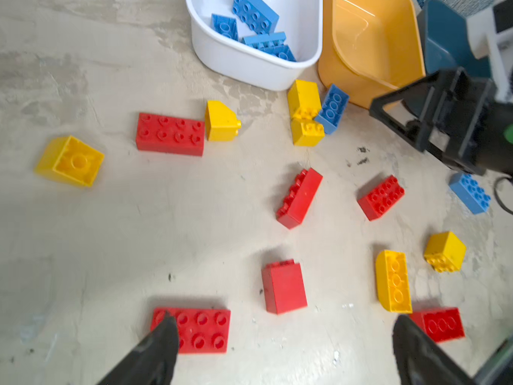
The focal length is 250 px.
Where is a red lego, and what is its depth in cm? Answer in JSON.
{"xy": [174, 135], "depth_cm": 25.8}
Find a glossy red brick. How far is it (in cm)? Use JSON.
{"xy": [202, 323], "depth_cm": 21.7}
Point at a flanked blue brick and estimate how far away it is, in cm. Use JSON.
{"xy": [328, 118], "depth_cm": 34.7}
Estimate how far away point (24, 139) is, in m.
0.23
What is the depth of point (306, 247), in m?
0.30
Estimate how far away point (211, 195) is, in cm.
27.6
